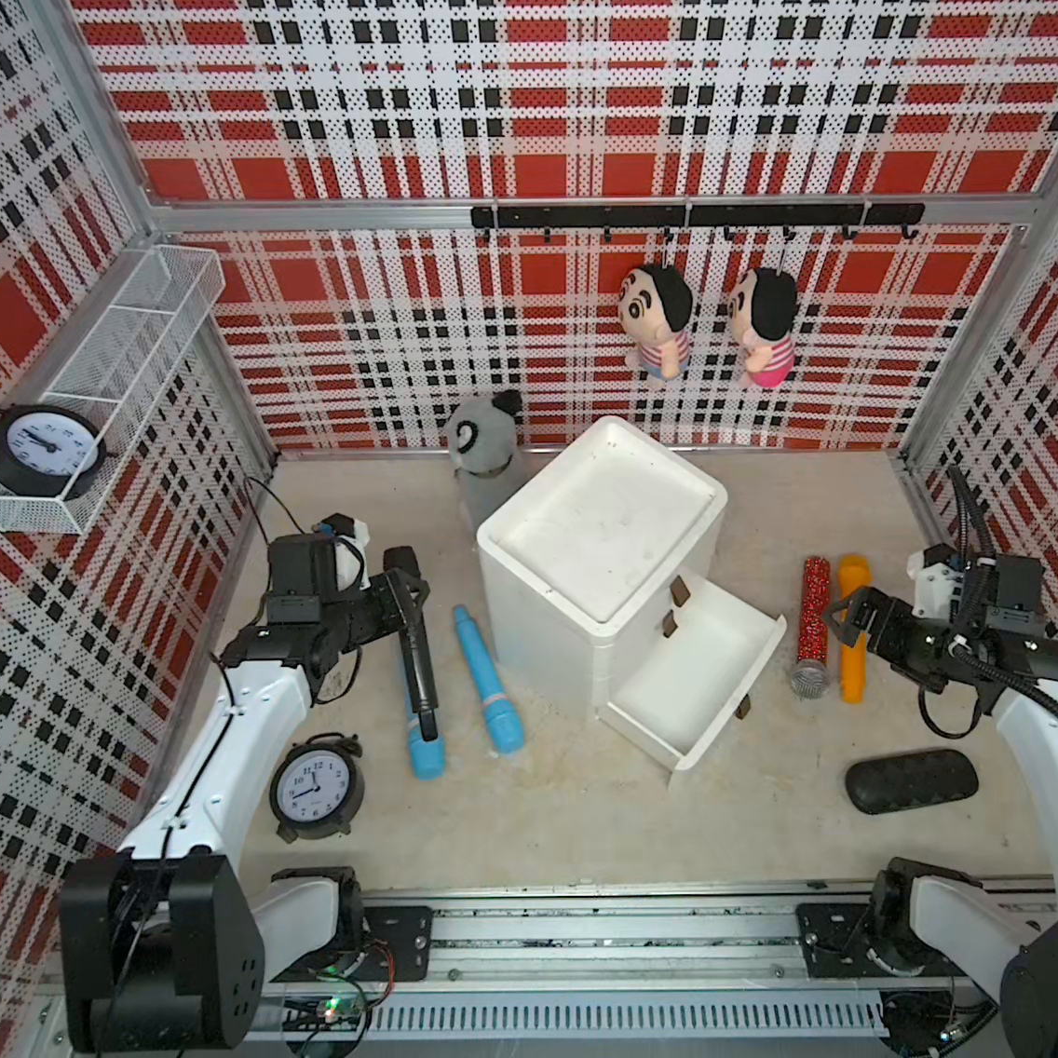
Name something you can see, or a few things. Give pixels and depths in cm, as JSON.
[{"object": "black alarm clock in basket", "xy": [47, 451], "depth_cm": 65.2}, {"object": "plush doll blue shorts", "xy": [656, 301], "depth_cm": 92.9}, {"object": "plush doll pink shorts", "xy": [764, 305], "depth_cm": 95.6}]
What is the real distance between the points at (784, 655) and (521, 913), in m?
0.488
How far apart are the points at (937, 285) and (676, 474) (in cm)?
52.6
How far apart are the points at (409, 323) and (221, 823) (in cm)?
81.2
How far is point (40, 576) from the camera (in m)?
0.740
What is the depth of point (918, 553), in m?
0.767
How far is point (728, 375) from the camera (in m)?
1.182
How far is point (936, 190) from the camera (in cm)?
91.5
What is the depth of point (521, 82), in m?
0.810
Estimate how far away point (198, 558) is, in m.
1.066
